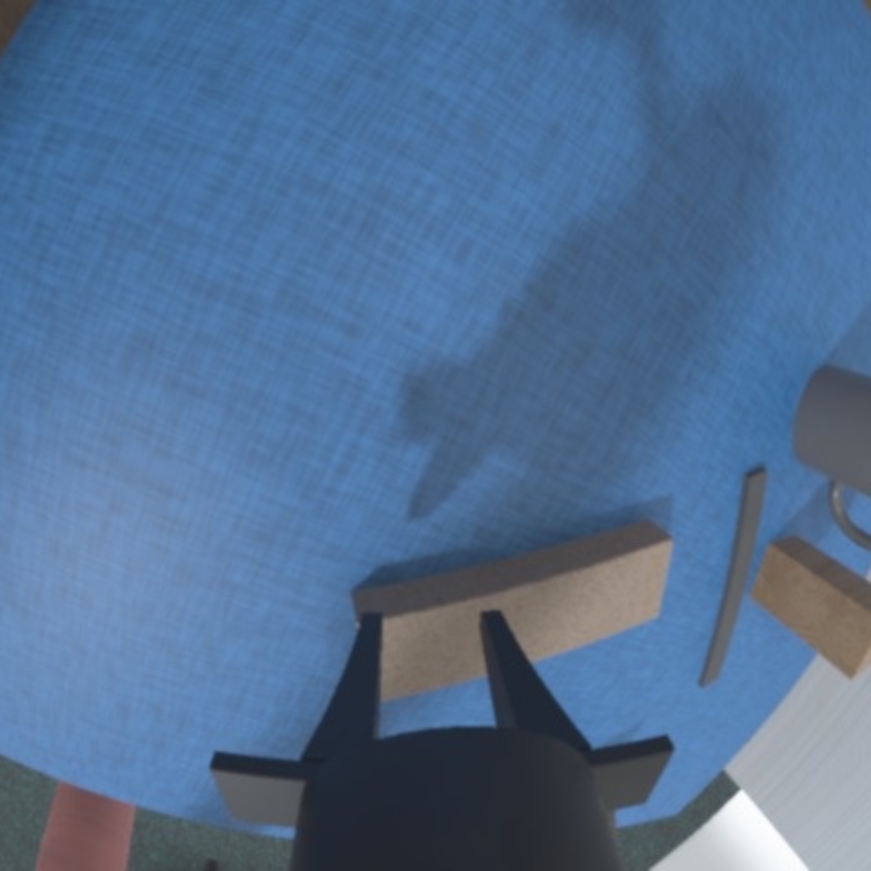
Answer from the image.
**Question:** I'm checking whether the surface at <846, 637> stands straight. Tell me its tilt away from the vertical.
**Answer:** 0°

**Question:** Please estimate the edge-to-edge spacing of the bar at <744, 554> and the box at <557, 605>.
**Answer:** 0.074 meters

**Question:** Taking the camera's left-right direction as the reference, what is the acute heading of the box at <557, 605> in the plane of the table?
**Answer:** 5°

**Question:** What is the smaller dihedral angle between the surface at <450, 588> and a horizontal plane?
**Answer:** 90°

